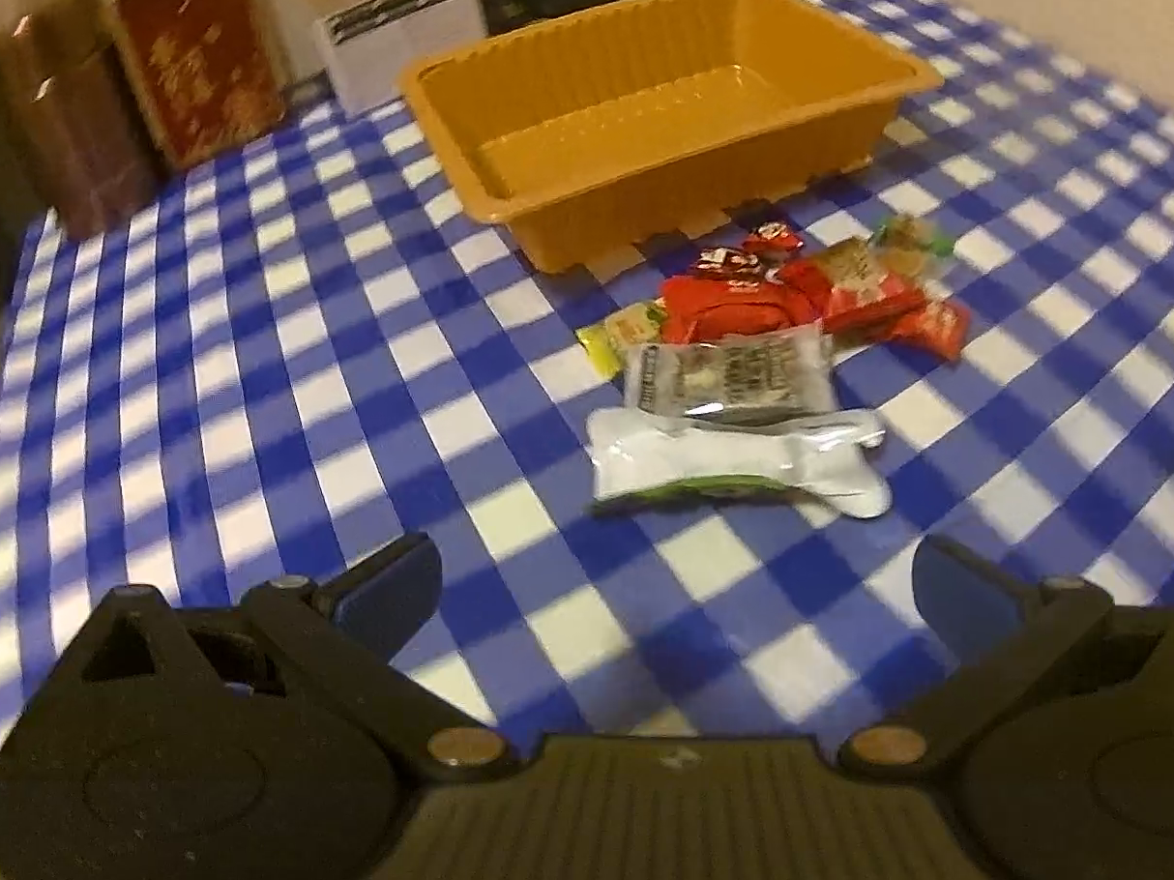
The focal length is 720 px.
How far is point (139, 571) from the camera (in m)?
0.25
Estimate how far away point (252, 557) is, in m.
0.26
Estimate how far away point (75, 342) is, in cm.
35.2
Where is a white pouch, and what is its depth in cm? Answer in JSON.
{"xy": [646, 456], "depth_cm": 27.7}
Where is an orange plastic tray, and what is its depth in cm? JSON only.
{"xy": [598, 130], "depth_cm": 46.2}
